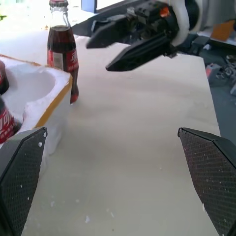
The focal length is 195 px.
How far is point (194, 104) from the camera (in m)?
0.413
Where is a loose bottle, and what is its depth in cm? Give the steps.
Pixel: (60, 49)
Opposite edges: (47, 51), (76, 51)
Span in the image = 76 - 47 = 29 px
Physical span: about 4.8 cm
Depth = focal length * physical span / span in the image = 195 * 4.8 / 29 = 32.3 cm
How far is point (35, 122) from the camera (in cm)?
20.8
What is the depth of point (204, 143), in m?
0.080
